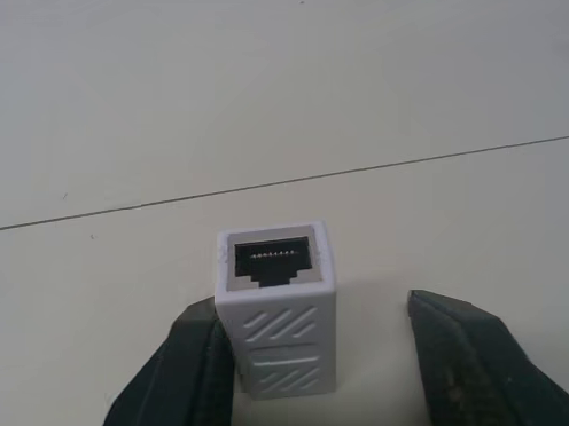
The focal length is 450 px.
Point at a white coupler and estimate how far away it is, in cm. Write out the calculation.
Position in the image: (273, 310)
Endpoints: (219, 318), (335, 306)
Size in the image = √((335 - 219)² + (318 - 306)²) = 117 px
Real size ≈ 2.0 cm
Depth = focal length · real size / size in the image = 450 · 2.0 / 117 = 7.7 cm
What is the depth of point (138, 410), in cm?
6.4
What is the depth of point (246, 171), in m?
0.139
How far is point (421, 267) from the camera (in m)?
0.109
